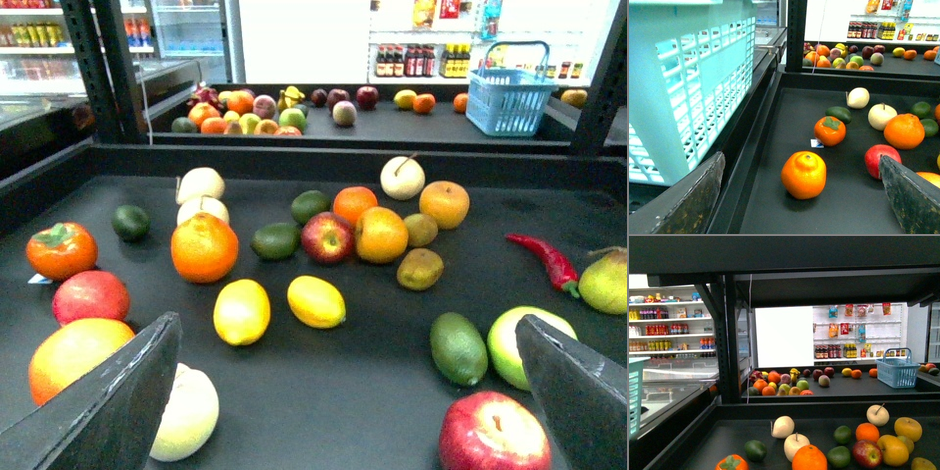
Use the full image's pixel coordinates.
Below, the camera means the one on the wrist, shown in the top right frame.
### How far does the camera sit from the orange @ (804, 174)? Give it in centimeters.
Approximately 41 cm.

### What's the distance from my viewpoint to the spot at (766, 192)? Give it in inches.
Approximately 17 in.

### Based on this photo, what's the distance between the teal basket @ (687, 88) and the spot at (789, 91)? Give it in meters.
Approximately 0.68 m.

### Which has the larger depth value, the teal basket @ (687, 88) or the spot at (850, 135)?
The spot at (850, 135).

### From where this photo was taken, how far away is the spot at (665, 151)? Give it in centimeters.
Approximately 20 cm.

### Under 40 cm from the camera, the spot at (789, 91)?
No.

